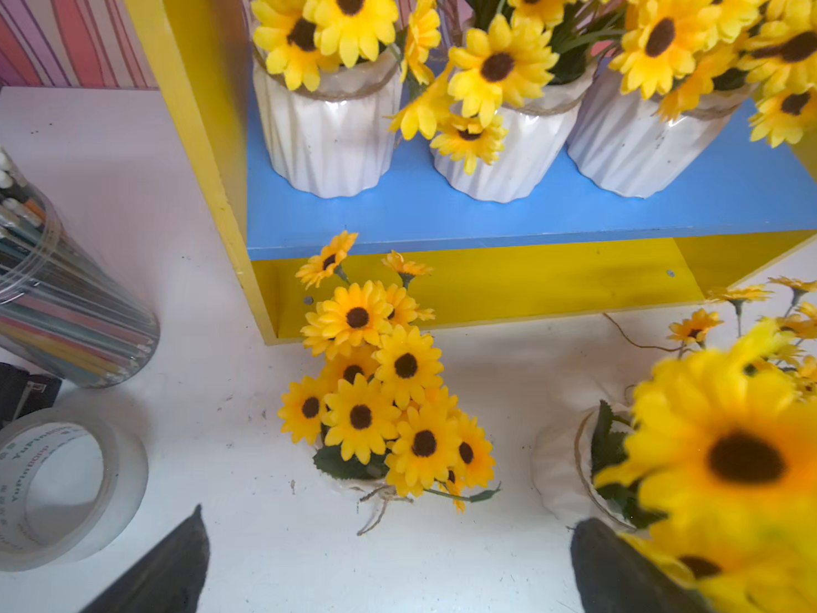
1. Are the gripper and the small white ribbed sunflower pot @ column 538, row 126 aligned to within 0.051 metres? Yes or no?
no
2. Relative move from jaws to the tape roll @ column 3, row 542?
0.256 metres left, 0.143 metres down and 0.098 metres forward in the gripper frame.
3. In gripper-forward terms, how far away is the small white ribbed sunflower pot @ column 538, row 126 from the tips?
Approximately 0.185 metres.
